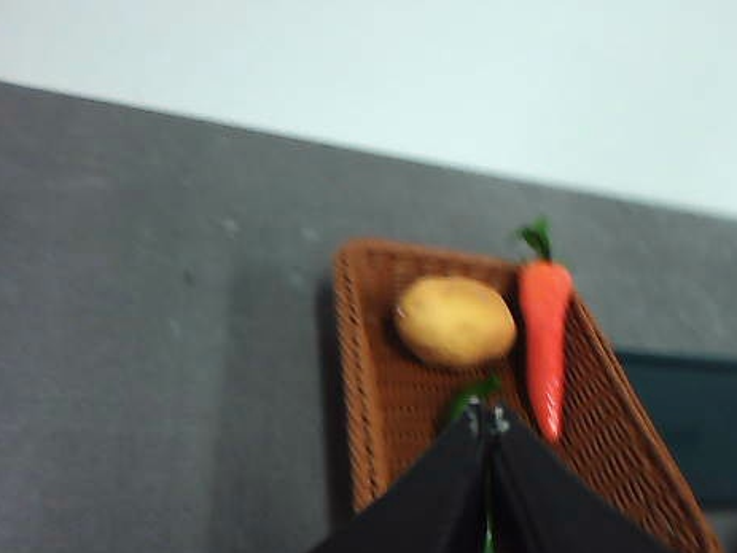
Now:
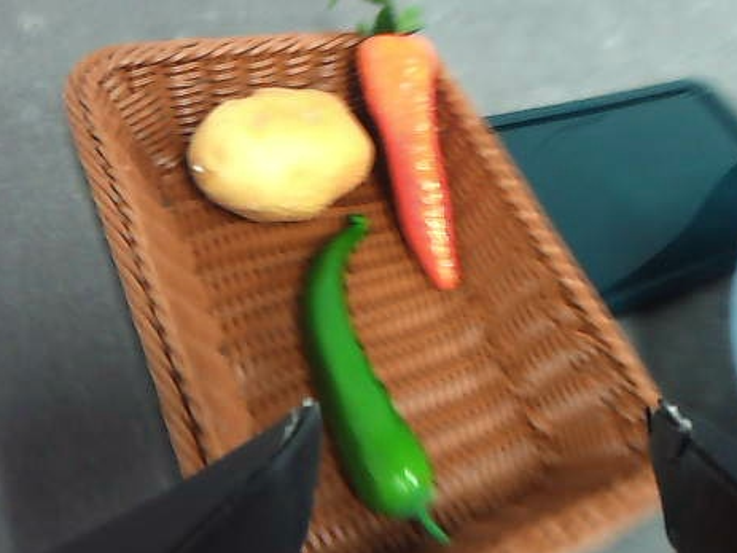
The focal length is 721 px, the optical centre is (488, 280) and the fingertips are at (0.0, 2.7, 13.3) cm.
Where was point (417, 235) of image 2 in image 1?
[536, 393]
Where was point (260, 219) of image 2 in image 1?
[427, 360]
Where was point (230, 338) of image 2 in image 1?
[388, 428]
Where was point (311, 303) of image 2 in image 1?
[446, 421]
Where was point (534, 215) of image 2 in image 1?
[630, 394]
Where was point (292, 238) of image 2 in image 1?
[443, 379]
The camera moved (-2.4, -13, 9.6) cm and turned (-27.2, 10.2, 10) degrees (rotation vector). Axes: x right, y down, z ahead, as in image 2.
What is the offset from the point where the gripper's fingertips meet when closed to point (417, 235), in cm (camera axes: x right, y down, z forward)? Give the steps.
Same point in image 1: (536, 393)
Lens distortion: small
With the camera's turn undone = (536, 393) rotated by (27.2, -10.2, -10) degrees = (393, 43)
Disparity in y = 43 − 235 = -192 px
Pixels from centre = 43 − 280 = -237 px
Depth = (focal length × move down − pixels from centre × move ahead) ÷ disparity = (721 × (-13) − (-237) × 9.6) ÷ (-192) = (-9373 − (-2275.2)) ÷ (-192) = -7097.8 ÷ (-192) = 37.0 cm
Right of the camera = (x − centre x) × depth ÷ focal length = (417 − 488) × 37.0 ÷ 721 = -3.6 cm
Down from the camera = (y − centre y) × depth ÷ focal length = (235 − 280) × 37.0 ÷ 721 = -2.3 cm
Offset = (right, down, depth) − fingertips = (-3.6, -2.3, 37.0) − (0.0, 2.7, 13.3) = (-3.6, -5.0, 23.7) cm
Would closing now pinch that exact spot? no
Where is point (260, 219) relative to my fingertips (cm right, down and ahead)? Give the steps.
Same point in image 1: (427, 360)
Lens distortion: small
With the camera's turn undone = (427, 360) rotated by (27.2, -10.2, -10) degrees = (269, 26)
Disparity in y = 26 − 219 = -193 px
Pixels from centre = 26 − 280 = -254 px
Depth = (focal length × move down − pixels from centre × move ahead) ÷ disparity = (721 × (-13) − (-254) × 9.6) ÷ (-193) = (-9373 − (-2438.4)) ÷ (-193) = -6934.6 ÷ (-193) = 35.9 cm
Right of the camera = (x − centre x) × depth ÷ focal length = (260 − 488) × 35.9 ÷ 721 = -11.4 cm
Down from the camera = (y − centre y) × depth ÷ focal length = (219 − 280) × 35.9 ÷ 721 = -3.0 cm
Offset = (right, down, depth) − fingertips = (-11.4, -3.0, 35.9) − (0.0, 2.7, 13.3) = (-11.4, -5.7, 22.6) cm
Would closing now pinch that exact spot? no
